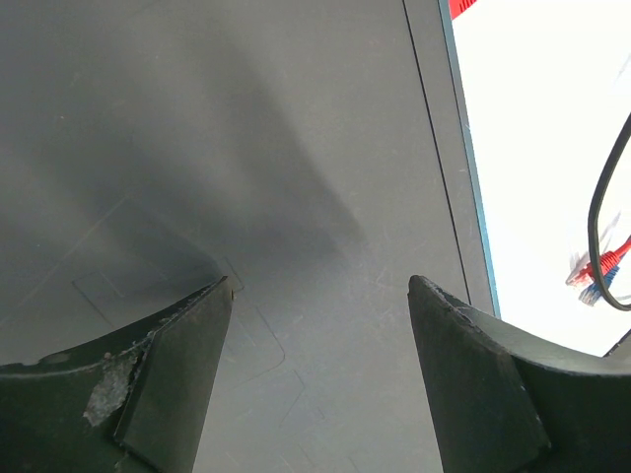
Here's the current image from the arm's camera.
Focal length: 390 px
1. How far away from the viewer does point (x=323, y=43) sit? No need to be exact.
Around 14 centimeters.
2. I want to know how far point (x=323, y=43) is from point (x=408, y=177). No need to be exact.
Around 7 centimeters.
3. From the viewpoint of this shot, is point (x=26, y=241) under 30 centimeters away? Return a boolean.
True
